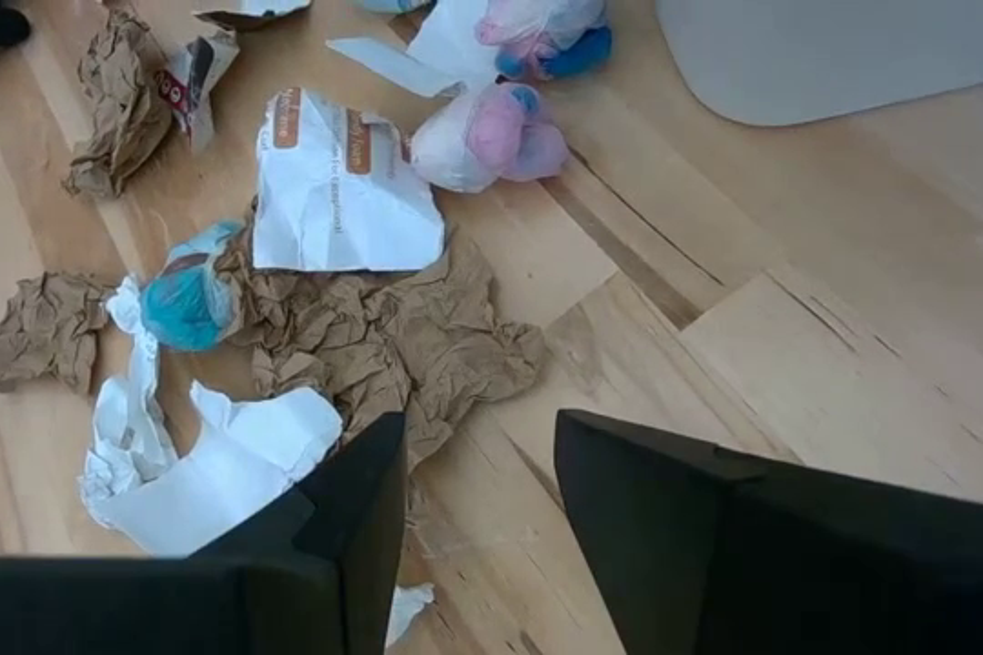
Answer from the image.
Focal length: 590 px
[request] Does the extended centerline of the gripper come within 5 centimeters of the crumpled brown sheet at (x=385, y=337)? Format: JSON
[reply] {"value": true}
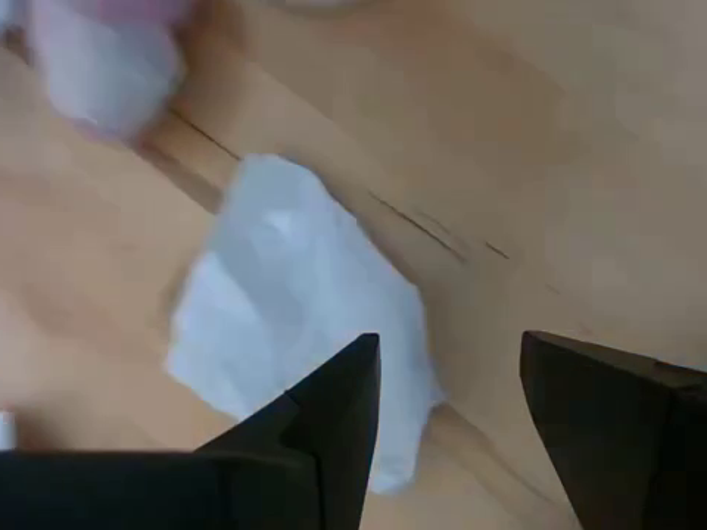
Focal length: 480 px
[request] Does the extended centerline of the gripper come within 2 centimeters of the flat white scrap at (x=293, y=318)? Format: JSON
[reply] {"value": false}
